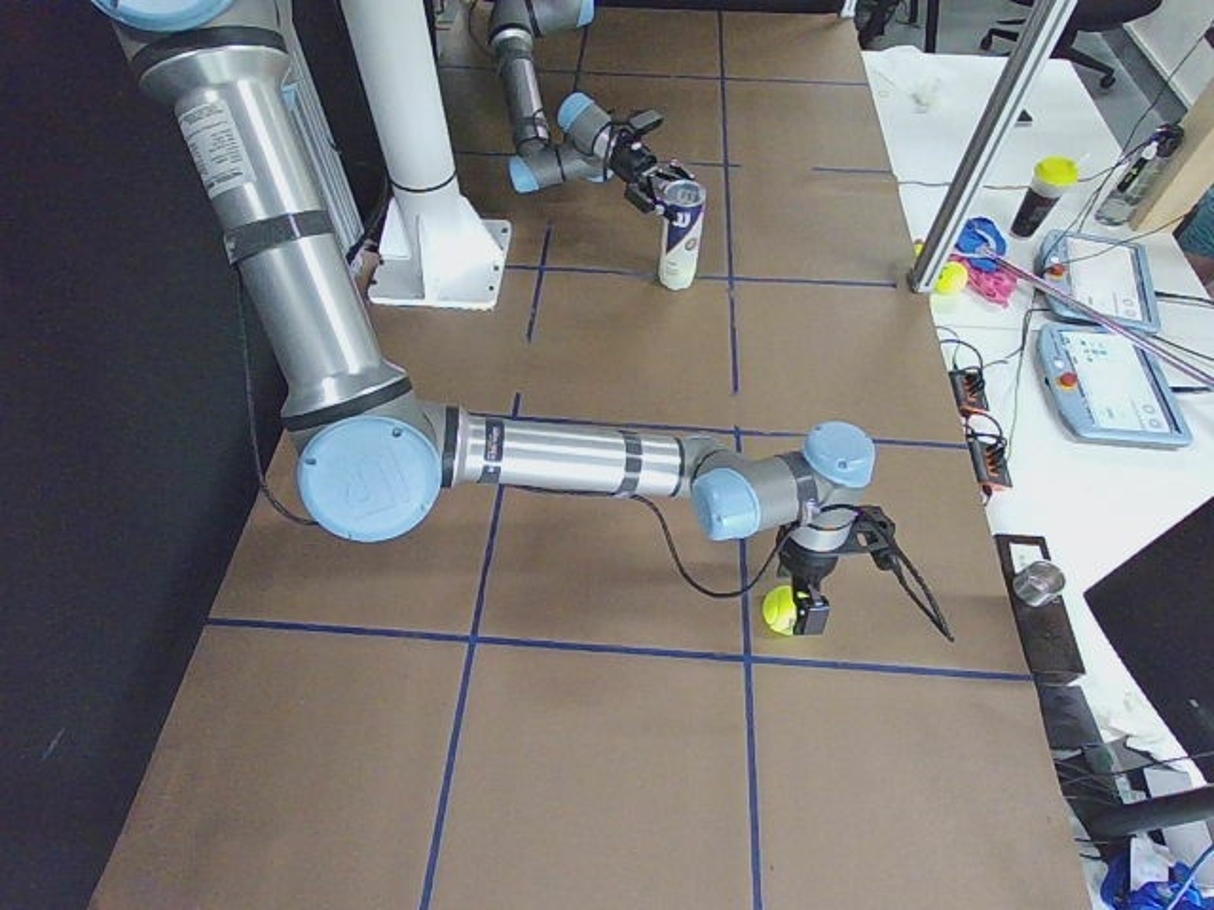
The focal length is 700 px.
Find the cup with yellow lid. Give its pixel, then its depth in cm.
(1051, 175), 156.2 cm
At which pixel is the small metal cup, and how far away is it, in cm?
(1040, 582), 108.3 cm
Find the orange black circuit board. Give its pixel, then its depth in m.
(968, 383), 1.381 m
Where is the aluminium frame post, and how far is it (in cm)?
(1038, 31), 102.3 cm
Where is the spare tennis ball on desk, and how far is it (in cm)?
(951, 277), 154.5 cm
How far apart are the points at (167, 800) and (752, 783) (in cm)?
75.5
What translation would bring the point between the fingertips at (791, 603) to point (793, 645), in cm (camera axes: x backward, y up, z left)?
-3.5, -6.8, -1.2
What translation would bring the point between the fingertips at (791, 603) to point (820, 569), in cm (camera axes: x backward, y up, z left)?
12.1, 7.0, -0.3
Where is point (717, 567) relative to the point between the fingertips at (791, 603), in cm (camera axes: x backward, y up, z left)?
-10.6, 3.2, 8.7
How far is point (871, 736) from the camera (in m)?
0.94
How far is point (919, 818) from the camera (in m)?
0.89
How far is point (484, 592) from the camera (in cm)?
106.2
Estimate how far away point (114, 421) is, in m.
0.92
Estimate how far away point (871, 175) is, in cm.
166.6
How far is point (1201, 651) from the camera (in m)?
0.83
